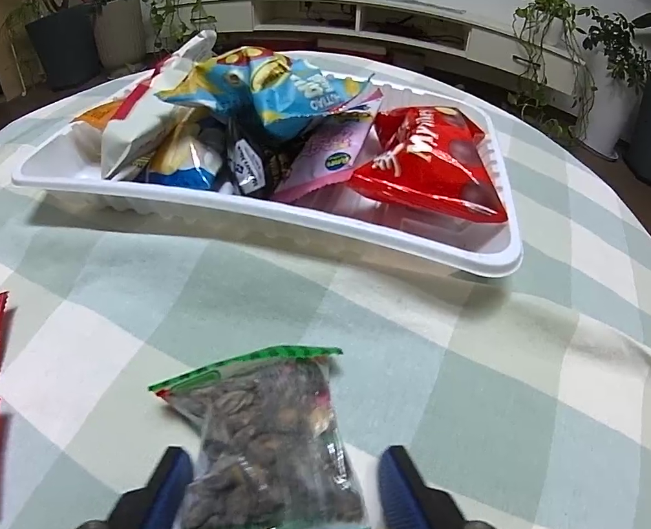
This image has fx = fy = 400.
Depth check: which is nearer the camera, the white tray located at (x=283, y=229) or the spot at pixel (x=267, y=392)? Use a full sentence.
Answer: When the white tray located at (x=283, y=229) and the spot at pixel (x=267, y=392) are compared by distance to the camera, the closer is the spot at pixel (x=267, y=392).
Along the camera's viewing axis, how much farther is the spot at pixel (x=79, y=46) than the spot at pixel (x=36, y=271)? Use a full sentence.
Answer: Relative to the camera, the spot at pixel (x=79, y=46) is deeper than the spot at pixel (x=36, y=271) by 1.526 metres.
Where along the depth axis is the spot at pixel (x=342, y=16), counting from the camera? Use a full sentence.
Answer: The spot at pixel (x=342, y=16) appears at a camera distance of 1.708 metres.
Find which of the spot at pixel (x=79, y=278) and the spot at pixel (x=481, y=476) lies farther from the camera. Use a full sentence.
Answer: Of the spot at pixel (x=79, y=278) and the spot at pixel (x=481, y=476), the more distant from the viewpoint is the spot at pixel (x=79, y=278).
Q: distance between the white tray located at (x=283, y=229) and the spot at pixel (x=79, y=278)? Use a full sentence.
Answer: From the white tray located at (x=283, y=229) to the spot at pixel (x=79, y=278) it is 0.101 metres.
